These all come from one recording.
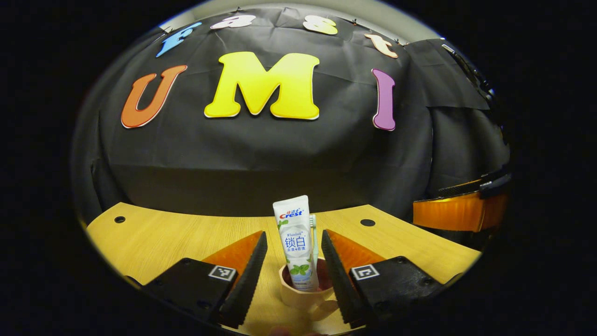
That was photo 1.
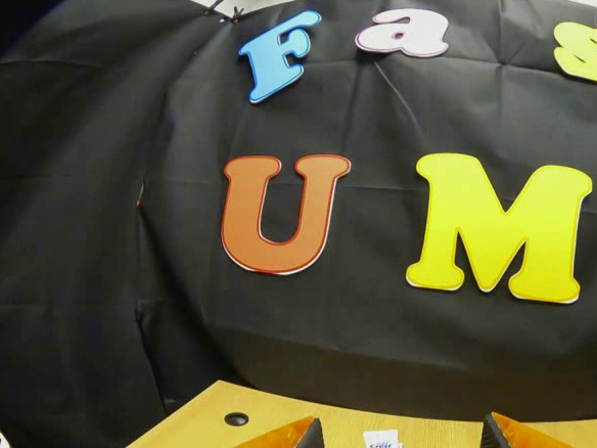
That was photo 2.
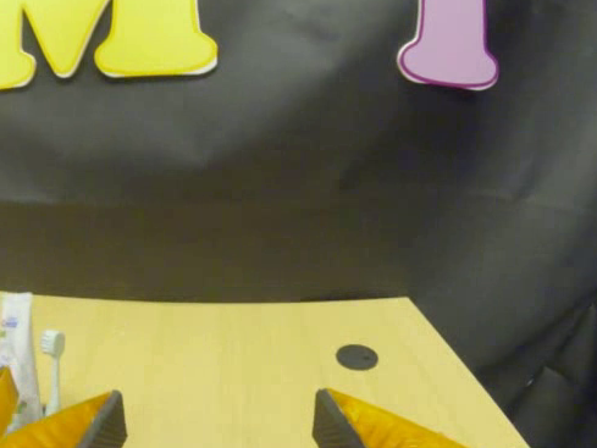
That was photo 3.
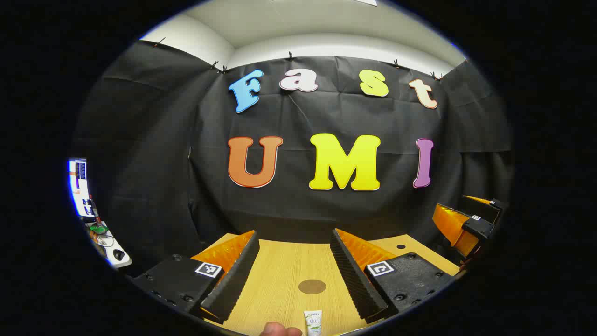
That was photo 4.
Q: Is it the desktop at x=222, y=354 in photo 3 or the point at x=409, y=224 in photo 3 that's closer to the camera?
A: desktop at x=222, y=354 in photo 3
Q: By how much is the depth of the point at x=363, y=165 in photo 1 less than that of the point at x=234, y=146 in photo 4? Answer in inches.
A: 8.3
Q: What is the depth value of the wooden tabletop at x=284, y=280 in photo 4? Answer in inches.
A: 15.0
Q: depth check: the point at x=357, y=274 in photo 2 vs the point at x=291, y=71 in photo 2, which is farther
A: point at x=291, y=71 in photo 2
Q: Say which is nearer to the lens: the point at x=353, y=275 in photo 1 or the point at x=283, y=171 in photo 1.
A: point at x=353, y=275 in photo 1
